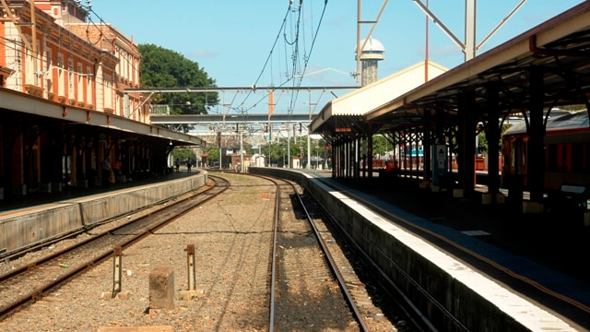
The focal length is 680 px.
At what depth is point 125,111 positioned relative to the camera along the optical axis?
45500mm

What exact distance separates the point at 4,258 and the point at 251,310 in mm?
6847

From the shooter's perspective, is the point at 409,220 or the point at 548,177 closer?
the point at 409,220

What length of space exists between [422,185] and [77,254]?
48.6ft

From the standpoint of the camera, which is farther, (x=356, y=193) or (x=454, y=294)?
(x=356, y=193)

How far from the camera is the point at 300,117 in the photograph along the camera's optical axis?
71.9 meters

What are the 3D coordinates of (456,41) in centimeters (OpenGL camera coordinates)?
(439, 339, -1841)

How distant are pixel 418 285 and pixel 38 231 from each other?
11.0m

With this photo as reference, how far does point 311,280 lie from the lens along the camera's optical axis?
42.2 feet

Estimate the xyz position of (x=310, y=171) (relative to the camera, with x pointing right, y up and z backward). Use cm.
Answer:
(143, -48, -6394)

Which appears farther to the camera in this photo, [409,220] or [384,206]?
[384,206]

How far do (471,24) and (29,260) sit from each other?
12467 mm

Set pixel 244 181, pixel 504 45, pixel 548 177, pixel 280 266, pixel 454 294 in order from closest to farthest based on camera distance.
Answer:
pixel 454 294
pixel 504 45
pixel 280 266
pixel 548 177
pixel 244 181

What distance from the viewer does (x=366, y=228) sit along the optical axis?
48.2 feet

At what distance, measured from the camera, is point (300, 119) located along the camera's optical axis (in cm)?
7156

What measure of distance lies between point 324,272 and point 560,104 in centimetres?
1263

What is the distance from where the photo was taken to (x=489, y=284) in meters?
7.38

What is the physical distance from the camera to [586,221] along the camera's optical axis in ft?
44.7

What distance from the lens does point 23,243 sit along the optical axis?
52.0 ft

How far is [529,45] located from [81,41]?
111 feet

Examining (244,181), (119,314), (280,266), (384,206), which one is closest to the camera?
(119,314)

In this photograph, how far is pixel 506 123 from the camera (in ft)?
207

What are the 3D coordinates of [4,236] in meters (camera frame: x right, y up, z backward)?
(-6.26, -1.52, -14.60)
